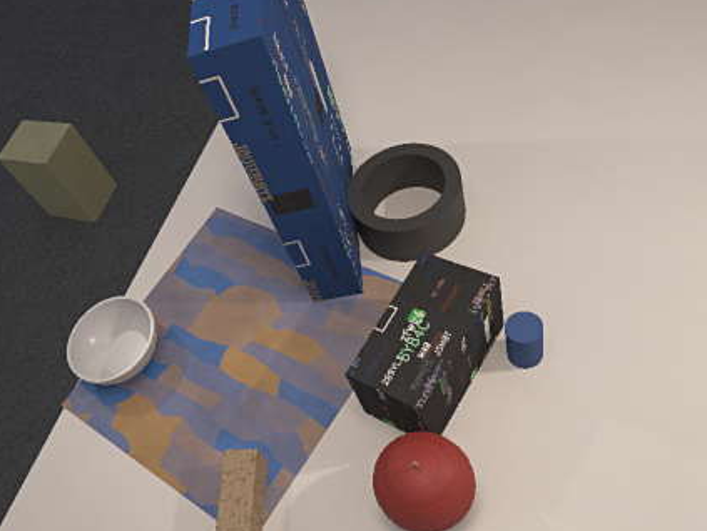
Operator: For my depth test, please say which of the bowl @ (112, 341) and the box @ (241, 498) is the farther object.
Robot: The bowl sits farther back.
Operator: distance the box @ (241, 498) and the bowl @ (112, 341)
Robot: 24.4 cm
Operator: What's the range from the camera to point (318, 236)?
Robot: Maybe 58.1 cm.
